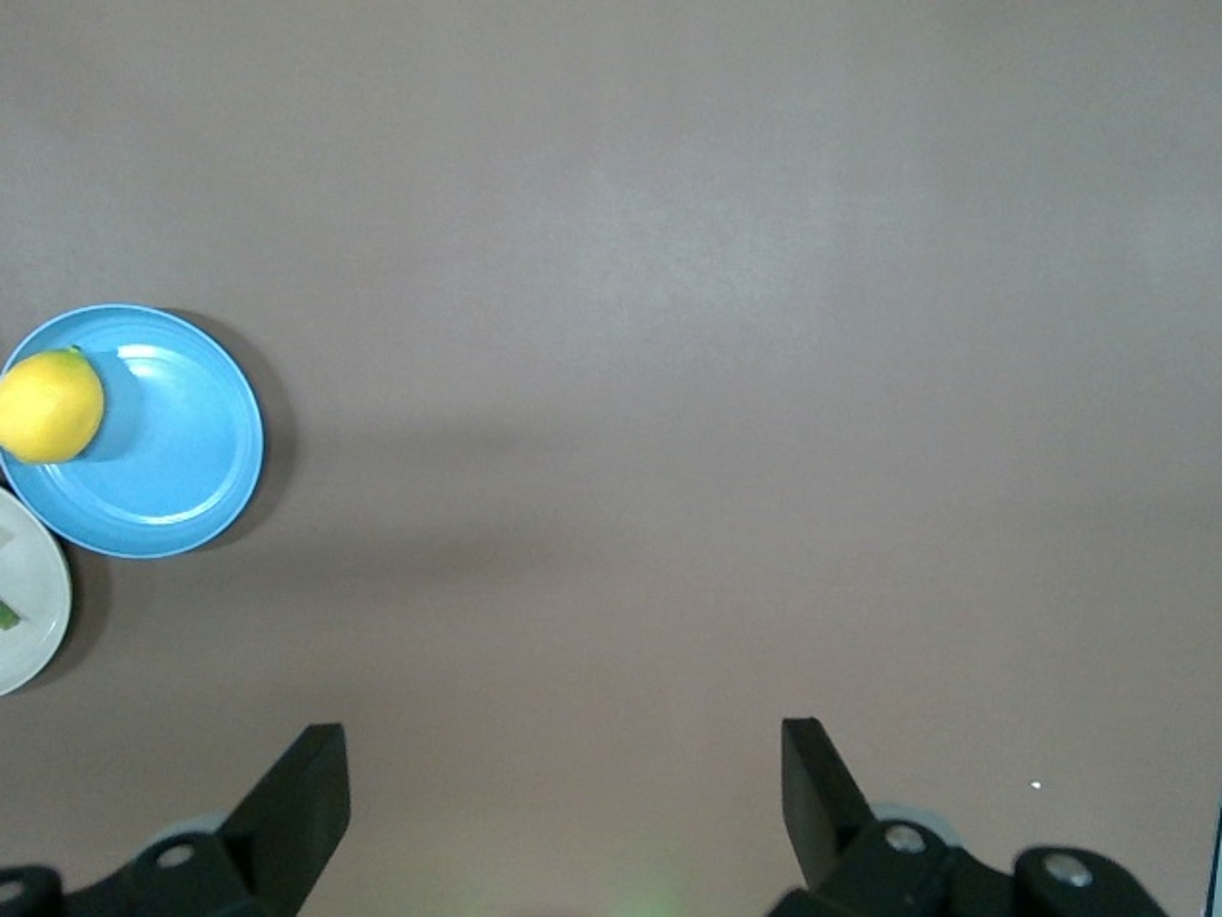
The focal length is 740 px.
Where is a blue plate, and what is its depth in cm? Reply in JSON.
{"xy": [167, 472], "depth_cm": 58.7}
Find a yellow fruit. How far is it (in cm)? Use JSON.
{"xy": [52, 402], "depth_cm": 51.1}
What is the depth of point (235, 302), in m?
0.579
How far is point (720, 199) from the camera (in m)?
0.588
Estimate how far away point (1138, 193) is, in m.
0.608
